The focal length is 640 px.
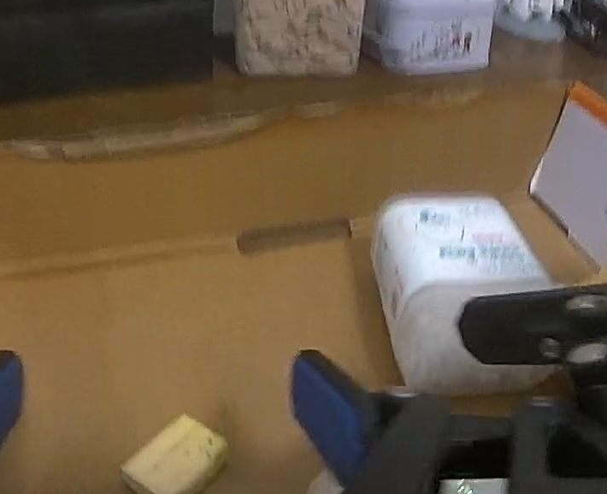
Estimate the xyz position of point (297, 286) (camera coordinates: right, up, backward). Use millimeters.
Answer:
(-3, -18, -292)

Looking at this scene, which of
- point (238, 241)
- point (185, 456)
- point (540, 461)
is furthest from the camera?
point (238, 241)

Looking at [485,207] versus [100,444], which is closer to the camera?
[100,444]

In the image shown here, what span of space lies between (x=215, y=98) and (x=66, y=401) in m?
0.280

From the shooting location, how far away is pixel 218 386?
0.245 meters

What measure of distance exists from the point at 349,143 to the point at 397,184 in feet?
0.132

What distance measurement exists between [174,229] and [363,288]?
0.092 m

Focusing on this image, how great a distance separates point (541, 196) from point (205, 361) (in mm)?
217

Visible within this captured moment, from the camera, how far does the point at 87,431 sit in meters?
0.220

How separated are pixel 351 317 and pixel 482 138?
121 millimetres

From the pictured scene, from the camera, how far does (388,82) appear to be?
0.491m

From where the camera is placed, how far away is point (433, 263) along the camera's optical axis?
240 millimetres

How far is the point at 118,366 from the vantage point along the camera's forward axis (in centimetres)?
24.6

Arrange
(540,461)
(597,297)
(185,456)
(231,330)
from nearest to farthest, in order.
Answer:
(540,461), (597,297), (185,456), (231,330)

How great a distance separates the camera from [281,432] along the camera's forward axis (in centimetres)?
23.1

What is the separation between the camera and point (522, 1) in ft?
2.002

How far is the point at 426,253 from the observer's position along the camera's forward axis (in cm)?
24.5

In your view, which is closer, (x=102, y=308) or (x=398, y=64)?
(x=102, y=308)

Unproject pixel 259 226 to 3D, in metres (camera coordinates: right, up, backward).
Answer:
(-0.021, 0.010, -0.310)

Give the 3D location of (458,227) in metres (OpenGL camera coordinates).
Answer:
(0.065, 0.007, -0.260)

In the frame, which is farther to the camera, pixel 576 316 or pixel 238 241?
pixel 238 241

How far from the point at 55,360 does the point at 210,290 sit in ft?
0.251

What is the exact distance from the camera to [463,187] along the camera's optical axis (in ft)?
1.117
